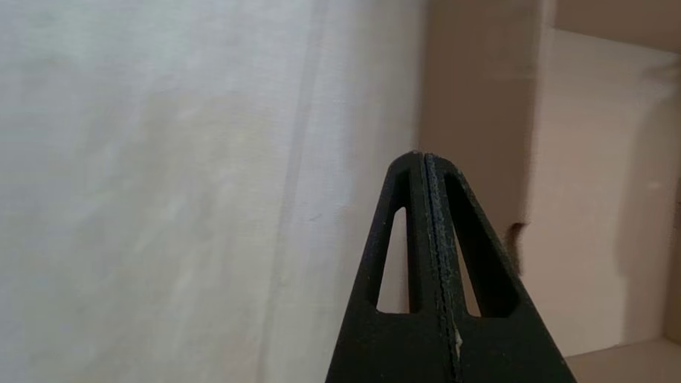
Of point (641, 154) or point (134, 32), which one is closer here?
point (134, 32)

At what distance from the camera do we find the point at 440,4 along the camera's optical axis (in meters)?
0.315

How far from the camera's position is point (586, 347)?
17.10 inches

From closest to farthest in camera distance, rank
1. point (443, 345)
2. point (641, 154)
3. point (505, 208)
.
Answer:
1. point (443, 345)
2. point (505, 208)
3. point (641, 154)

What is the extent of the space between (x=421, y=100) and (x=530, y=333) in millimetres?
280

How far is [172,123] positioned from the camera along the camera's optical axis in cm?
28.9

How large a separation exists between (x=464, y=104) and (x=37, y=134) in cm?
23.7

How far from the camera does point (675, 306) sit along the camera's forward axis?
1.496 feet

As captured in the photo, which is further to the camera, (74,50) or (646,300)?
(646,300)

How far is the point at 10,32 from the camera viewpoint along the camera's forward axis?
0.841 feet

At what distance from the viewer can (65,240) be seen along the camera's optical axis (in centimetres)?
27.7

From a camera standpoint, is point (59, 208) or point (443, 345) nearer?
point (443, 345)

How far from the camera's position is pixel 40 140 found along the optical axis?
267 mm

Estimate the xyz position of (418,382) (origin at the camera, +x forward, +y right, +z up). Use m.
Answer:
(0.068, 0.011, -0.027)

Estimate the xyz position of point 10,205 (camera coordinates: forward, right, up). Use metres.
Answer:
(0.266, -0.173, -0.007)

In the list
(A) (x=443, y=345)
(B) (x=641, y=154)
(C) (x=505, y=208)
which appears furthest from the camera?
(B) (x=641, y=154)

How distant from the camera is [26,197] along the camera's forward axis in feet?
0.879

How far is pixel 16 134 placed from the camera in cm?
26.3

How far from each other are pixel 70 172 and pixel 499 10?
252 mm

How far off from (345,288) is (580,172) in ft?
0.755

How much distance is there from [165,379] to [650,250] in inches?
17.38

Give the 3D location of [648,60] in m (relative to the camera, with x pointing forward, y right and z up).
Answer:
(0.409, 0.279, 0.119)

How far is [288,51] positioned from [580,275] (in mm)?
319
